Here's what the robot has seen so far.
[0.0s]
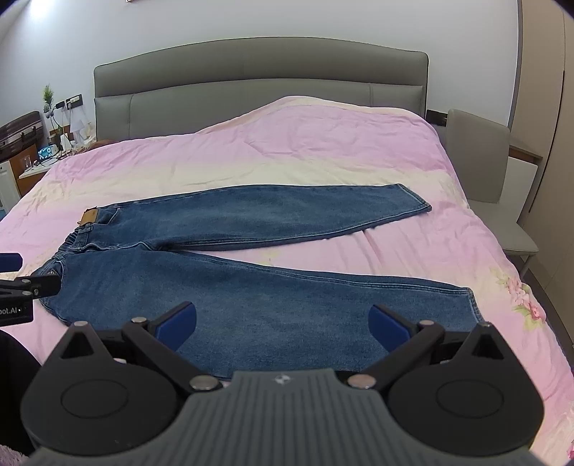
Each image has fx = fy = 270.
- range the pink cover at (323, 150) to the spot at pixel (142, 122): 41 inches
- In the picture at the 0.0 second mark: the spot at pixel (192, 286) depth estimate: 19 inches
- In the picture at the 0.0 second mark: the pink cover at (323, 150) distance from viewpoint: 35 inches
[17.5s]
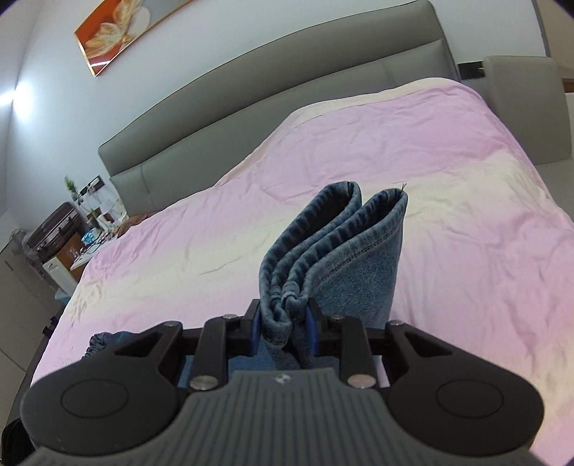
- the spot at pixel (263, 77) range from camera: 39 inches
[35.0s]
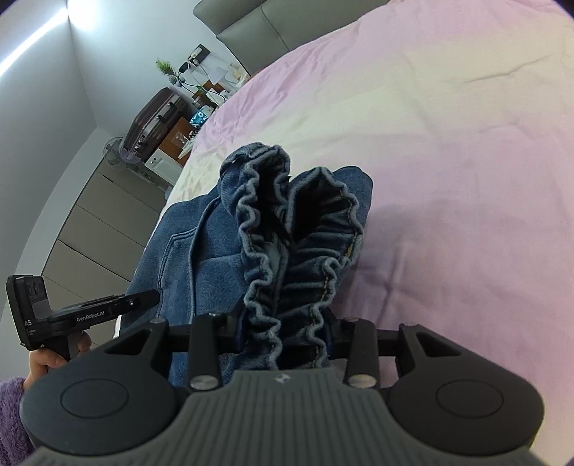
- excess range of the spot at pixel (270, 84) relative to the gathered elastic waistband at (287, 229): 19 inches
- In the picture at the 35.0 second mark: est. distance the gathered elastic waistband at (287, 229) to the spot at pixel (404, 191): 7 inches
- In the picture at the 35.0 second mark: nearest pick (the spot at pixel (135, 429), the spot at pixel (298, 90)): the spot at pixel (135, 429)
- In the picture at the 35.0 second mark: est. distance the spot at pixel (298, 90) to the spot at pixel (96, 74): 86 inches
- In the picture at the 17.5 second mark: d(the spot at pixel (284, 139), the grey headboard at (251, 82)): 15 inches
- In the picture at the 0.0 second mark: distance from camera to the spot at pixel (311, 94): 46 inches
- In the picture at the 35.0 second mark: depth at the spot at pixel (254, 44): 36 inches
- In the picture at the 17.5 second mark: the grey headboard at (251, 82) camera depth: 40 inches
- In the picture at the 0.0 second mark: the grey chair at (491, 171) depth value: 40 inches
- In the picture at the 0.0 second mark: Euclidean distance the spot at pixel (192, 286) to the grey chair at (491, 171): 55 inches
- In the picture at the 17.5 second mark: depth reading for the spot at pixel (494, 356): 11 inches
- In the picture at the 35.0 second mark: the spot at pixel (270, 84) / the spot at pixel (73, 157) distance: 108 inches
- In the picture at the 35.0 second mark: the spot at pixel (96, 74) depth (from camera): 59 inches
